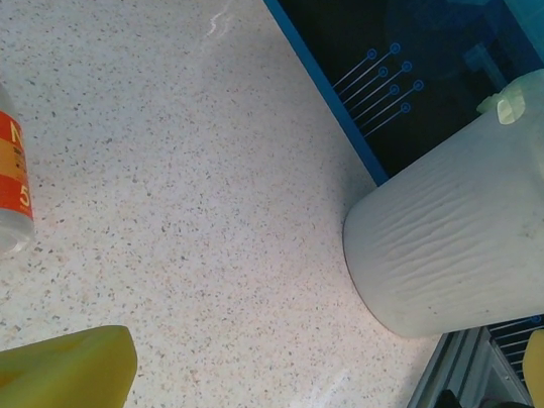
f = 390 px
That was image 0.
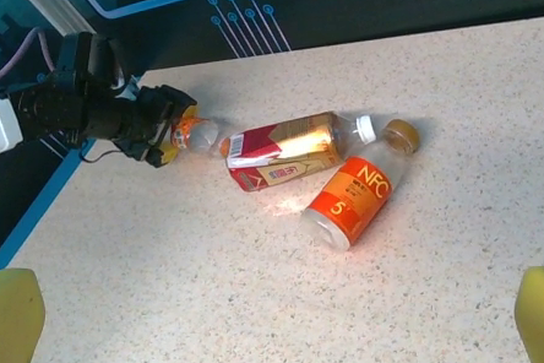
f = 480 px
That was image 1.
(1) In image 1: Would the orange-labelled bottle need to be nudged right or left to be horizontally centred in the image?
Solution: left
